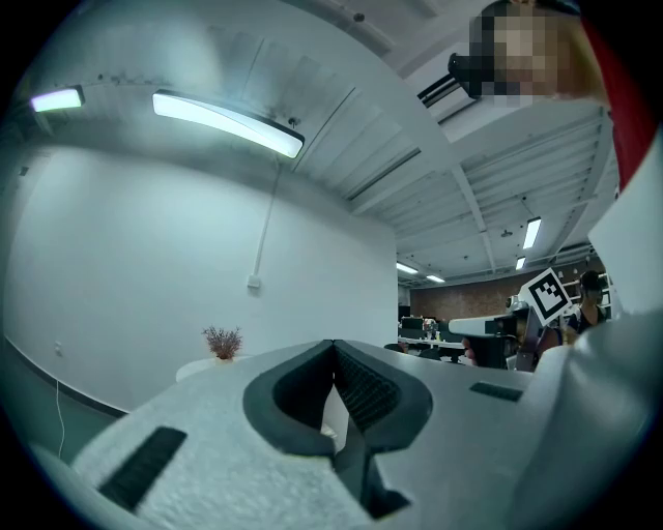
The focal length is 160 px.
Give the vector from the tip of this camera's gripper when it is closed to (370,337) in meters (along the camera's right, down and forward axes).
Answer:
(0.483, 0.855, 1.656)

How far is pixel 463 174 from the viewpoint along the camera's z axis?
113.3 centimetres

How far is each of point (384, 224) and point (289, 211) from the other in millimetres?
1593

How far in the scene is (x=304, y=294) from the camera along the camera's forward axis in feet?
4.677

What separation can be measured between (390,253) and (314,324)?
5.196 ft

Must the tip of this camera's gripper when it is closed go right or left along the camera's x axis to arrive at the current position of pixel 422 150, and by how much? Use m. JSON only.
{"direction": "right", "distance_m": 0.755}

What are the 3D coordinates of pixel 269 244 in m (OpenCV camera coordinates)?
(-0.538, -0.170, 1.340)

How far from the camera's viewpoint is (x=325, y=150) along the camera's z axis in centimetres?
138.4

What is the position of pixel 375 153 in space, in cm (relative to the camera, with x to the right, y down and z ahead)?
(46.1, -111.8, 135.8)

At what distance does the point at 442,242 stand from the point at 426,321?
7.061 ft

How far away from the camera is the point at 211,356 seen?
2.944 ft

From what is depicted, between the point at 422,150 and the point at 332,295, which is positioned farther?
the point at 332,295

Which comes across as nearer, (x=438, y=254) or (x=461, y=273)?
(x=438, y=254)

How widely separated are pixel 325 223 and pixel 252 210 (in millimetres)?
796

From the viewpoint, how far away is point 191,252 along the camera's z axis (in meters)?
0.965

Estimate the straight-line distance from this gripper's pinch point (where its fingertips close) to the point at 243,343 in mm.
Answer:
1298

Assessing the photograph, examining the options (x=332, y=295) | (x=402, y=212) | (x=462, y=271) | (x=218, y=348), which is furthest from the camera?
(x=462, y=271)

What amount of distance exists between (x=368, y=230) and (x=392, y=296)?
3.322 ft

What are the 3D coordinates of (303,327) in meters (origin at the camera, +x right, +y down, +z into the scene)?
(-0.246, 0.584, 1.352)

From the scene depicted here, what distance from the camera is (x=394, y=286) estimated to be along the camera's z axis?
2211 mm

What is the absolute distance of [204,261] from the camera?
39.95 inches

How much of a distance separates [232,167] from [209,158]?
0.256 m

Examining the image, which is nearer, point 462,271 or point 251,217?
point 251,217

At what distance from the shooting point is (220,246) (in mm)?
1101

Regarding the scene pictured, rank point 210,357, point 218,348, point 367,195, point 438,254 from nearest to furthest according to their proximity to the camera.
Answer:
point 218,348
point 210,357
point 367,195
point 438,254

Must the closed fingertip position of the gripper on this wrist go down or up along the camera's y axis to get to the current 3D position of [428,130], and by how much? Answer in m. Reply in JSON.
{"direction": "up", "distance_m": 1.046}

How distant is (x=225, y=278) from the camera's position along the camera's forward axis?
1.081 meters
